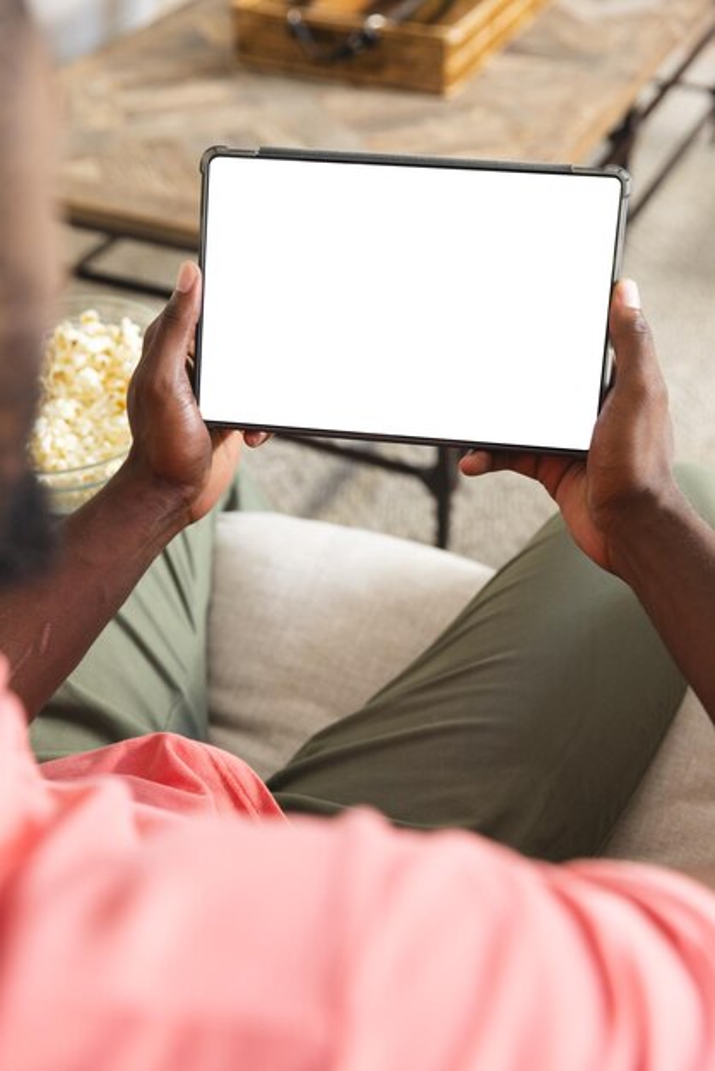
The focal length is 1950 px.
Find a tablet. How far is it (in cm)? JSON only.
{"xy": [407, 298], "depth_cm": 118.5}
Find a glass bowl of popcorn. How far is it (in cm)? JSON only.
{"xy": [86, 396], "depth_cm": 135.7}
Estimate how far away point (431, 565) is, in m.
1.322
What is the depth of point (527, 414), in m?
1.173
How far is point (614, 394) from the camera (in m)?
1.123
